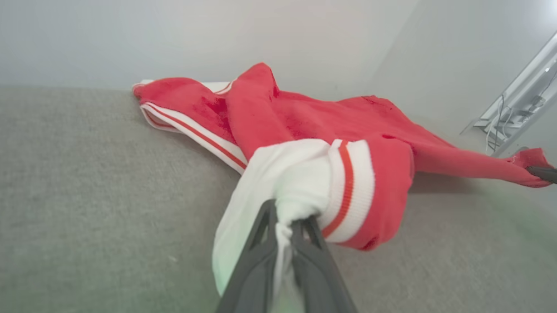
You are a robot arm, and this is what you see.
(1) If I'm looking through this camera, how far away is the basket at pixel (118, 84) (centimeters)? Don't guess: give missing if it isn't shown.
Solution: missing
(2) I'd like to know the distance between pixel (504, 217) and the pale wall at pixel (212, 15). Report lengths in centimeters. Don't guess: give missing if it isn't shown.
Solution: ~44.8 cm
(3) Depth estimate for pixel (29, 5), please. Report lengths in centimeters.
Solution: ~28.9 cm
